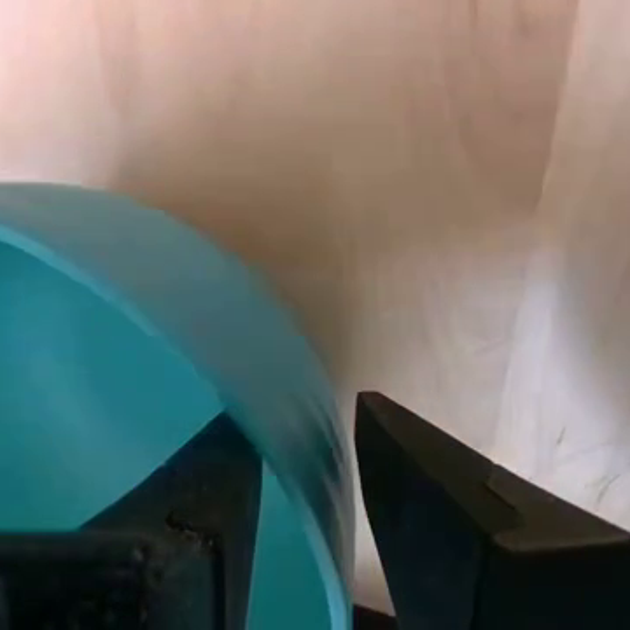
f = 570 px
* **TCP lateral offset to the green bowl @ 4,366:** Left: 8.7 cm.
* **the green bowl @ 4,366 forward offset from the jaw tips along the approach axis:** 6.3 cm.
